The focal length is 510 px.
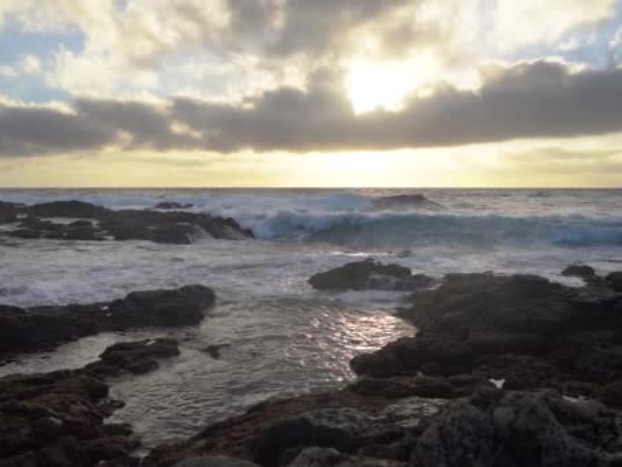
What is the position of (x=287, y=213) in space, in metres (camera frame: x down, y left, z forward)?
(-1.66, 2.04, 42.64)

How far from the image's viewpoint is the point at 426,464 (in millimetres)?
4326

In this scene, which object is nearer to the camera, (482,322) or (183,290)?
(482,322)

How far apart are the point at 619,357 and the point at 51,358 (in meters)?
10.9

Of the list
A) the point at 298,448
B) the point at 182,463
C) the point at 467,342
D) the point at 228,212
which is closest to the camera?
the point at 182,463

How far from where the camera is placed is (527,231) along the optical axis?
111 ft

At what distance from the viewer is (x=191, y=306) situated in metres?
13.5

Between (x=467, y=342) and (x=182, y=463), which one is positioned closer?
(x=182, y=463)

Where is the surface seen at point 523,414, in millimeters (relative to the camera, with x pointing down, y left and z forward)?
(1564, -1830, 4470)

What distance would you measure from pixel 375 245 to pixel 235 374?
83.6 ft

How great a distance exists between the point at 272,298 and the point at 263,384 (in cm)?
696

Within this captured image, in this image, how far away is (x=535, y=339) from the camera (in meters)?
10.6

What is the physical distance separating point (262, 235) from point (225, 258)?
52.2 ft

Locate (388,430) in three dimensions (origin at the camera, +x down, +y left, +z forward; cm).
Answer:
(214, -83, 553)

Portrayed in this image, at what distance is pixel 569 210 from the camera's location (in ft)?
164

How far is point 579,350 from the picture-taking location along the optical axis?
1005 centimetres

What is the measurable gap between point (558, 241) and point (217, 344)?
1055 inches

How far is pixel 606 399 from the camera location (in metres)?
7.55

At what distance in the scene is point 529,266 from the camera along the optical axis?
21.8 meters

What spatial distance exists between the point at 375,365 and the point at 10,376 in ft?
20.8

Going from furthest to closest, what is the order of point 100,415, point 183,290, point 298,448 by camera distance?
point 183,290
point 100,415
point 298,448

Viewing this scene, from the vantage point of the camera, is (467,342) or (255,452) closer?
(255,452)

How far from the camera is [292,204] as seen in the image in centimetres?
6371
